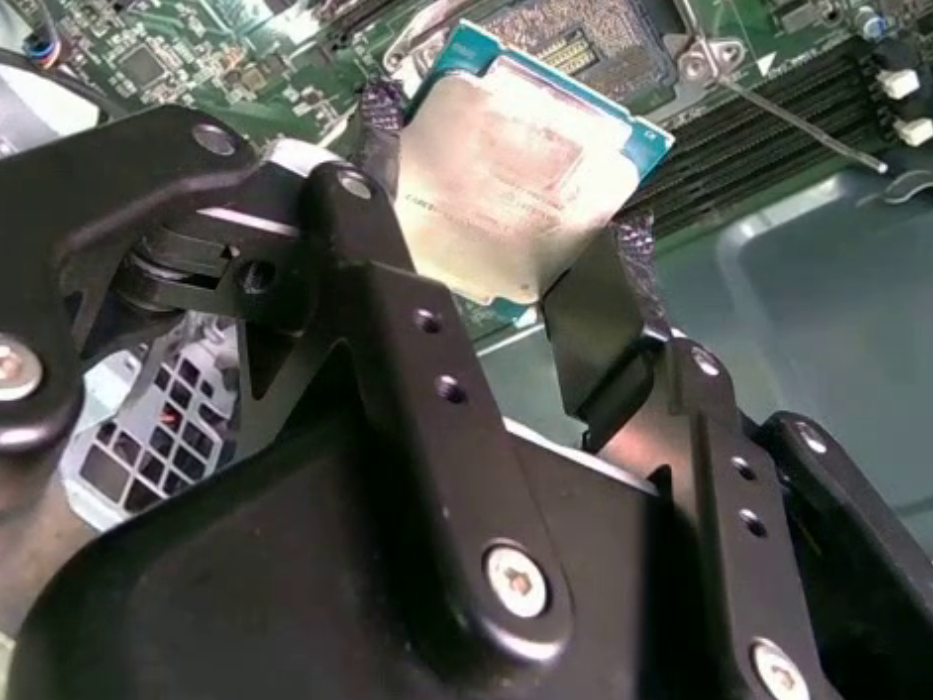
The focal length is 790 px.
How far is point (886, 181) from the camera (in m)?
0.27
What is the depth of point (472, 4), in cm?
24.7
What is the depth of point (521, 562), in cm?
6.4
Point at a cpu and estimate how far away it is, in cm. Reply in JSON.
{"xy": [531, 175], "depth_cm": 14.2}
